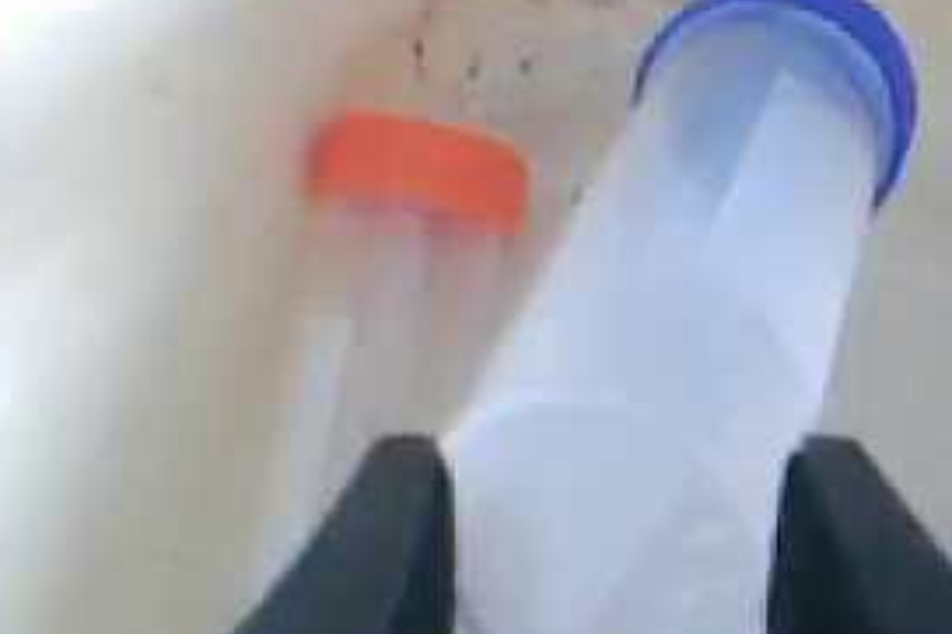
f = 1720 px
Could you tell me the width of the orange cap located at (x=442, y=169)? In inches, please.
0.5 in
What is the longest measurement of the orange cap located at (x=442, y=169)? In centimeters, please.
3.4 cm
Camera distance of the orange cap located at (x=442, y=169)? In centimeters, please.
27.0 cm
